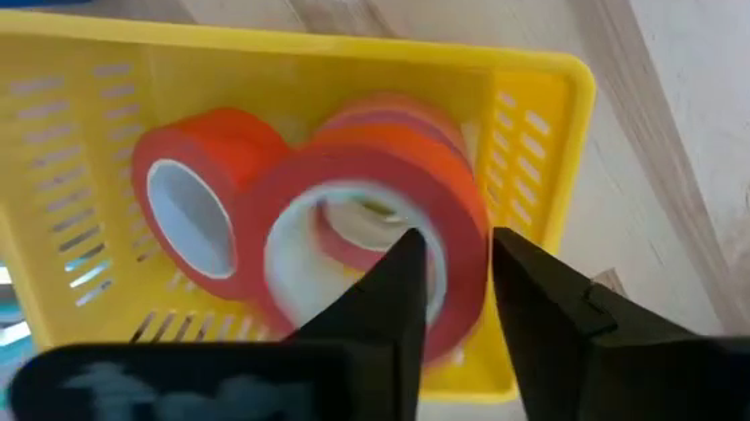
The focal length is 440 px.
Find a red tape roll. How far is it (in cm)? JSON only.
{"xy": [197, 158], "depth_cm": 12.7}
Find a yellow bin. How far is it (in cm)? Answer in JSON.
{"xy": [105, 78], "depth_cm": 13.6}
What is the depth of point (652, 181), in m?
0.173
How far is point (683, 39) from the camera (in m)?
0.151
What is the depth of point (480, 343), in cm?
13.4
